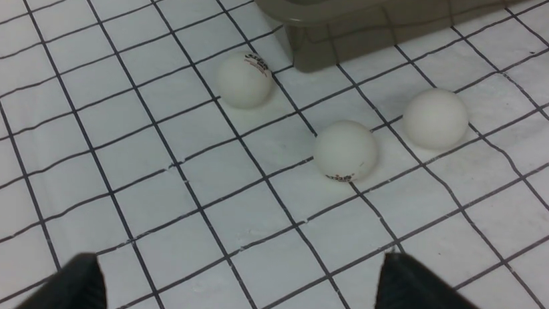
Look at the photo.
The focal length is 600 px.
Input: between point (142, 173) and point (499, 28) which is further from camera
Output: point (499, 28)
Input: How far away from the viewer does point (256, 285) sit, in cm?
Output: 36.3 cm
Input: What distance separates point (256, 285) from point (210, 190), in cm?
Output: 7.3 cm
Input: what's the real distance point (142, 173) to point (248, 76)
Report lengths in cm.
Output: 9.9 cm
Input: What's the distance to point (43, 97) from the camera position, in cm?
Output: 44.3 cm
